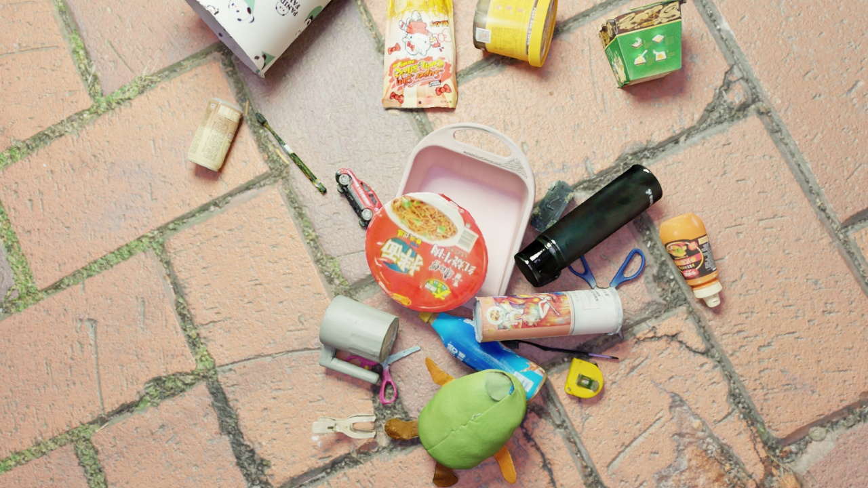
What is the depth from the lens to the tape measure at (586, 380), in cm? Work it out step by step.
Edge pixels: (590, 362), (580, 398)
Real size parallel to the image plane ≈ 5.9 cm
Apparent size = √((590 − 580)² + (398 − 362)²) = 37 px
Focal length ≈ 620 px
Distance from the camera = focal length × real size ÷ apparent size = 620 × 5.9 ÷ 37 = 98.9 cm
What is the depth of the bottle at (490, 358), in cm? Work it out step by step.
Edge pixels: (421, 312), (539, 392)
Real size parallel to the image plane ≈ 22.4 cm
Apparent size = √((539 − 421)² + (392 − 312)²) = 143 px
Distance from the camera = focal length × real size ÷ apparent size = 620 × 22.4 ÷ 143 = 97.1 cm
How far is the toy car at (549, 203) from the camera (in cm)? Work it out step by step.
Edge pixels: (566, 182), (535, 230)
Real size parallel to the image plane ≈ 9.1 cm
Apparent size = √((566 − 535)² + (230 − 182)²) = 57 px
Distance from the camera = focal length × real size ÷ apparent size = 620 × 9.1 ÷ 57 = 99.0 cm
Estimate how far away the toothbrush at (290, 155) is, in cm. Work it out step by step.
Edge pixels: (255, 112), (325, 193)
Real size parallel to the image plane ≈ 18.3 cm
Apparent size = √((325 − 255)² + (193 − 112)²) = 107 px
Distance from the camera = focal length × real size ÷ apparent size = 620 × 18.3 ÷ 107 = 106.0 cm
